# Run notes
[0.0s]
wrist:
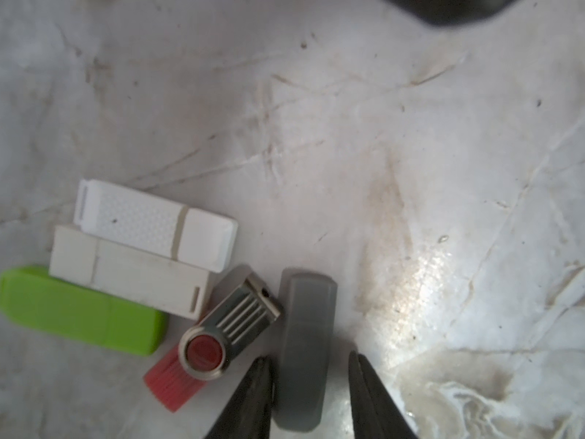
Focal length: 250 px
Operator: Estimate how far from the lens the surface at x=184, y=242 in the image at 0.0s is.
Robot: 82 mm.
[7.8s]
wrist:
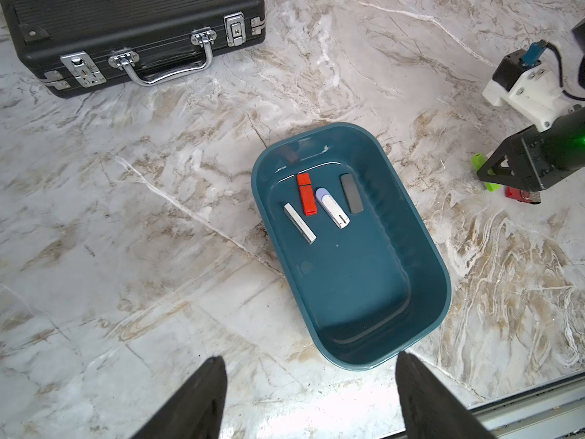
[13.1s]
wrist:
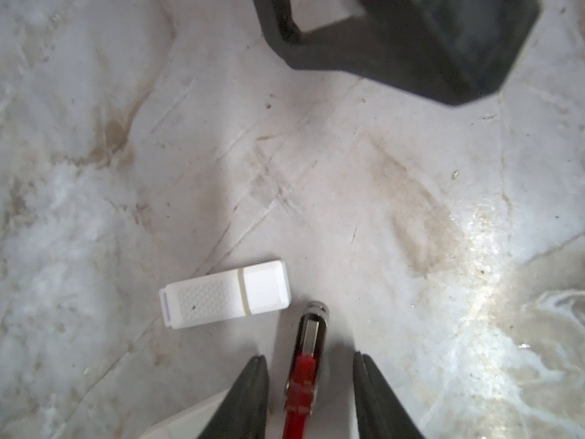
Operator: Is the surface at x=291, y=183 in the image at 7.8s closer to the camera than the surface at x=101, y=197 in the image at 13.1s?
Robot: Nope.
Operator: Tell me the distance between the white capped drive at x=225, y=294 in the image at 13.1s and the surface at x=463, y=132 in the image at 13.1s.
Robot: 110 mm.
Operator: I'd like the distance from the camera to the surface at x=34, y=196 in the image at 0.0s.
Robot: 91 mm.
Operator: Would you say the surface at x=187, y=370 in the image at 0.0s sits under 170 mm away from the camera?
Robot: Yep.
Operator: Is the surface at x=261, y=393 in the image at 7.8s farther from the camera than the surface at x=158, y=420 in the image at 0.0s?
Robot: Yep.
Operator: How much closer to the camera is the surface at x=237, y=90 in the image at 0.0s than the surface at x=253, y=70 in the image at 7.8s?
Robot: 299 mm.
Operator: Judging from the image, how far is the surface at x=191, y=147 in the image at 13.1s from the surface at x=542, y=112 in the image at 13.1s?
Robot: 141 mm.
